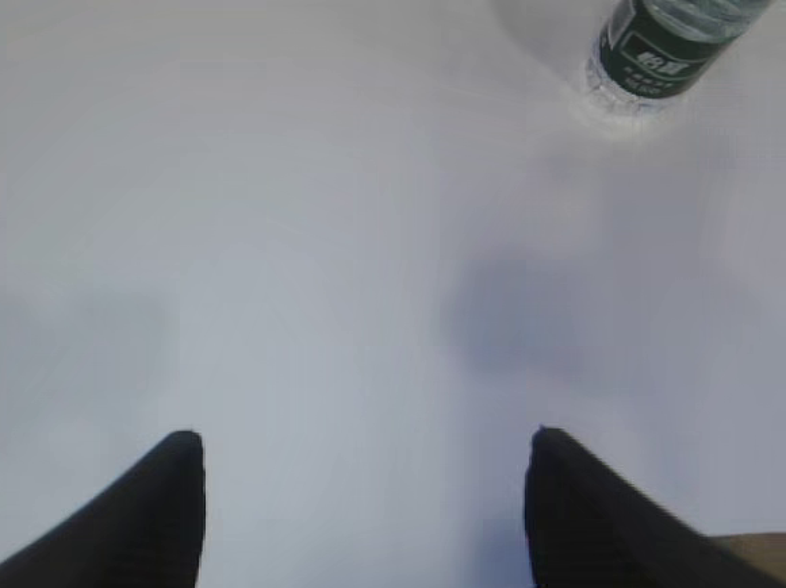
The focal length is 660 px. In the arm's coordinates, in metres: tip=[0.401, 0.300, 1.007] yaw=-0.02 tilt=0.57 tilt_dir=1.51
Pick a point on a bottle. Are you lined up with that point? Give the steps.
Bottle: at (655, 47)
Where the gripper would land: (346, 452)
Error right in the picture ≈ 0.146 m
Error up in the picture ≈ 0.194 m
Picture right, in the arm's axes = (cos(yaw), sin(yaw)) = (cos(-0.02), sin(-0.02)) = (1.000, -0.020)
Picture up, in the arm's axes = (-sin(yaw), cos(yaw)) = (0.020, 1.000)
Move = error right × picture right + error up × picture up = 0.146 × (1.000, -0.020) + 0.194 × (0.020, 1.000) = (0.150, 0.191) m
Goal = tip + move = (0.401, 0.300) + (0.150, 0.191) = (0.551, 0.491) m
Length of the move = √(0.150² + 0.191²) = 0.243 m
Lined up (within 0.02 m)? 0.243 ≥ 0.02, so no
